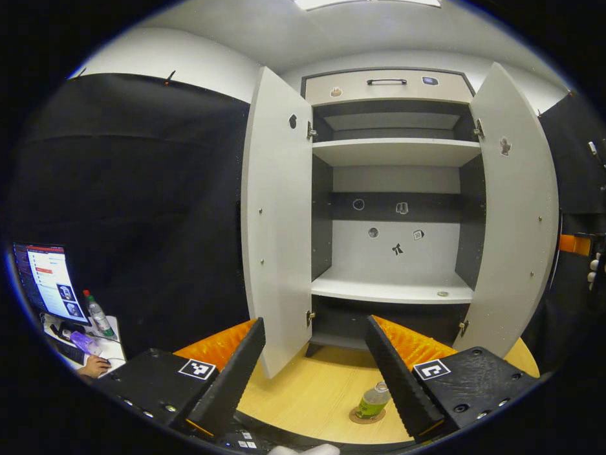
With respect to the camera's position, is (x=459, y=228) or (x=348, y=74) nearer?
(x=348, y=74)

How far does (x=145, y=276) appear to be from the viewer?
71.0cm

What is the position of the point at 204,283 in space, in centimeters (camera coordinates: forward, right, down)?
(94.5, -51.0, 32.1)

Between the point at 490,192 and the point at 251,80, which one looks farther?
the point at 251,80

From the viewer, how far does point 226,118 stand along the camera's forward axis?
930 mm

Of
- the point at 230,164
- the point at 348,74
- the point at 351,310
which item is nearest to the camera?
the point at 348,74

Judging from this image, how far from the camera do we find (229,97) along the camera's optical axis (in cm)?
90.5

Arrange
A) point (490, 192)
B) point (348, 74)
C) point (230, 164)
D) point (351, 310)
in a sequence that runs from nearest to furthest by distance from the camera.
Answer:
point (490, 192) → point (348, 74) → point (351, 310) → point (230, 164)

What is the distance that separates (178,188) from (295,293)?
757 millimetres

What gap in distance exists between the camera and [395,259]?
700mm

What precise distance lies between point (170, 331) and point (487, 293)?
1274mm

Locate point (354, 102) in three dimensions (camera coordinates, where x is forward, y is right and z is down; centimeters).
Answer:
(46.7, 13.7, -39.8)

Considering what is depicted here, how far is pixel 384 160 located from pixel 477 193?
32.9 cm

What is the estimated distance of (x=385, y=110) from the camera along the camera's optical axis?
493 mm

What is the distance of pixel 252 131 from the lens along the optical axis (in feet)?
1.016

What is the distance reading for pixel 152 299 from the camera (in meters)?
0.724

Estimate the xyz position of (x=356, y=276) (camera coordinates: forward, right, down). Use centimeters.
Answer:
(66.8, 17.9, 19.0)

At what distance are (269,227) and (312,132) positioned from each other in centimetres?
33.2

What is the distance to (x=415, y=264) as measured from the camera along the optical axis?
0.671 meters

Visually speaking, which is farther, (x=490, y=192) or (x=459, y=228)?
(x=459, y=228)

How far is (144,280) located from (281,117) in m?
0.915

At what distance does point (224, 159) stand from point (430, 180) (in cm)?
96.3

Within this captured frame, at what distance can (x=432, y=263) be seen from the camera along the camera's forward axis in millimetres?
645
